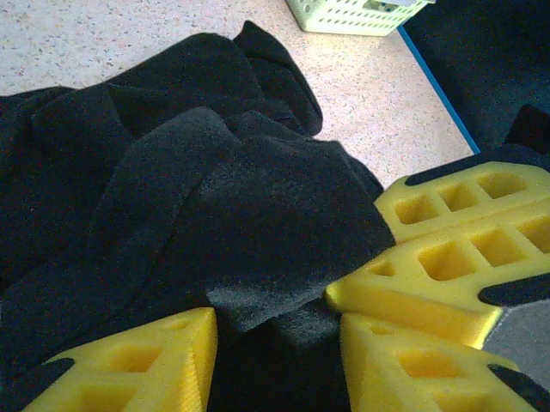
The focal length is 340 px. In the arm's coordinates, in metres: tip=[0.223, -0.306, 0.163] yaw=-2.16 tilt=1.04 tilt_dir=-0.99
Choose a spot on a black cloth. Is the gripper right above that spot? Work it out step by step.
Black cloth: pixel (170, 188)
Where the gripper would land: (279, 328)
Error right in the picture ≈ -0.032 m
Error up in the picture ≈ 0.041 m
Picture right, in the arm's axes = (cos(yaw), sin(yaw)) = (cos(-2.16), sin(-2.16)) = (-0.556, -0.831)
Picture up, in the arm's axes = (-sin(yaw), cos(yaw)) = (0.831, -0.556)
Move = error right × picture right + error up × picture up = -0.032 × (-0.556, -0.831) + 0.041 × (0.831, -0.556) = (0.052, 0.004) m
Target = tip + move = (0.223, -0.306) + (0.052, 0.004) = (0.275, -0.302) m
Distance to move = √(0.052² + 0.004²) = 0.052 m
Lined up (within 0.02 m)? 0.052 ≥ 0.02, so no
